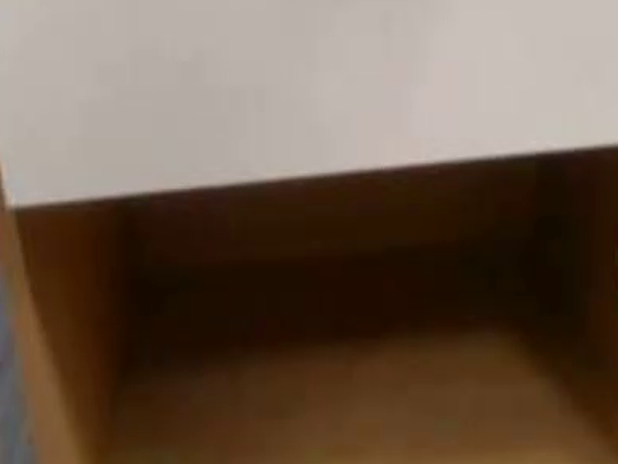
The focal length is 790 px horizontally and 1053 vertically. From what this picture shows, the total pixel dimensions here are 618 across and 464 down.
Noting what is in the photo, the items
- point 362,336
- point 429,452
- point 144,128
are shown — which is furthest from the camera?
point 362,336

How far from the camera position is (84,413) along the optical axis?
0.493m

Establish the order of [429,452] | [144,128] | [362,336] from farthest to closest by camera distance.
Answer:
[362,336] → [429,452] → [144,128]

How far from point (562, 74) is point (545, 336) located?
1.059ft

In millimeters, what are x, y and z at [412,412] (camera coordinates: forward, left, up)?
(587, -73, -98)

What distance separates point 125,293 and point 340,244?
20.3 cm

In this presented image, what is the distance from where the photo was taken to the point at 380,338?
648 millimetres

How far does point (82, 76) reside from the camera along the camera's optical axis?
1.078 ft

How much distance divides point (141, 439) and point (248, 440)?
78 millimetres

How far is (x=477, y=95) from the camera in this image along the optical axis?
349 mm

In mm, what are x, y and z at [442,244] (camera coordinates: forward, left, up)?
(741, -119, -7)

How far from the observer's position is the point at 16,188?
13.65 inches

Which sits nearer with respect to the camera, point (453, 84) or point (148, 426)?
point (453, 84)

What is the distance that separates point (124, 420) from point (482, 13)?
368 mm

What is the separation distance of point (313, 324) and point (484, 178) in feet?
0.618

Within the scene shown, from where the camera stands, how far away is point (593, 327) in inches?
24.49

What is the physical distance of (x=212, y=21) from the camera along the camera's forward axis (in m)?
0.325

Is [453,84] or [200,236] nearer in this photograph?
[453,84]

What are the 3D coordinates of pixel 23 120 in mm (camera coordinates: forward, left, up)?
(334, 125, 37)

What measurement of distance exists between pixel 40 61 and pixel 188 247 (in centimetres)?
41.0

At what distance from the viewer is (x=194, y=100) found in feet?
1.106

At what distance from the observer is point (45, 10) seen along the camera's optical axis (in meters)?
0.317

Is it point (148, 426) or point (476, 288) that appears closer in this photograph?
point (148, 426)
